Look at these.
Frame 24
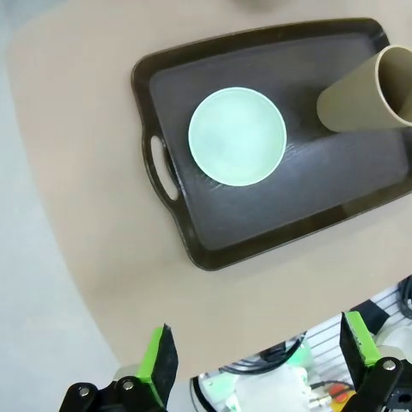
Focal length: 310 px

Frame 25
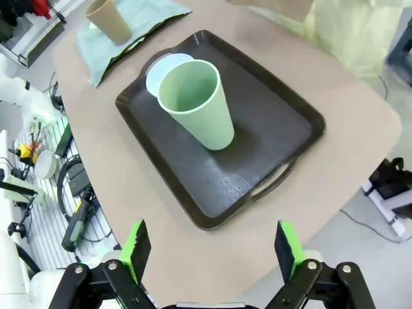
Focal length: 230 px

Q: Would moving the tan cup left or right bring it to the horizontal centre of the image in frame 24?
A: left
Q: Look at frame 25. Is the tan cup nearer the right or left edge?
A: left
